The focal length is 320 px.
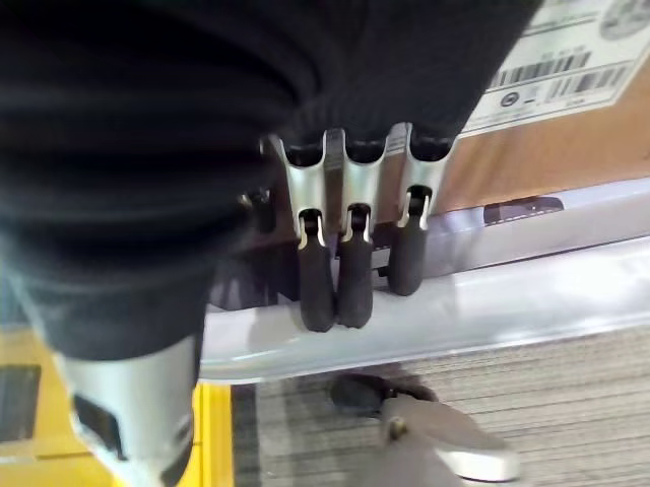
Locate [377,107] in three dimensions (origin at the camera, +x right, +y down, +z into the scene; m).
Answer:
(0.018, -0.040, 0.085)

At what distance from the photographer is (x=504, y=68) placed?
0.11 m

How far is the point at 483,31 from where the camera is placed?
0.07 meters

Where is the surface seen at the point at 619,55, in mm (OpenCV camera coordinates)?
(107, -71, 109)

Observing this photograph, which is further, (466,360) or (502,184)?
(466,360)

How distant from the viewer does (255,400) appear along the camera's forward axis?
643 millimetres

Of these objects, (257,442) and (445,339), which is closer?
(445,339)

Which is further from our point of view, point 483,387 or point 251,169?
point 483,387

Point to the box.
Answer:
[569, 152]

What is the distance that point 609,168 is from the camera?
0.14 m

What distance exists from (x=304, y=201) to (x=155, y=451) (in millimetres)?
84

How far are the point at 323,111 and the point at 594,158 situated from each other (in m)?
0.13

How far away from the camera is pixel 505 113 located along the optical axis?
0.12 m

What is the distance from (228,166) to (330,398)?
24.62 inches

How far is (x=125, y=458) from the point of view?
0.07 metres

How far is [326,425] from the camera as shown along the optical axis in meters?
0.61

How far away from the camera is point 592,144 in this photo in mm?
134

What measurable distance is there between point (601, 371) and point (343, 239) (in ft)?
2.20
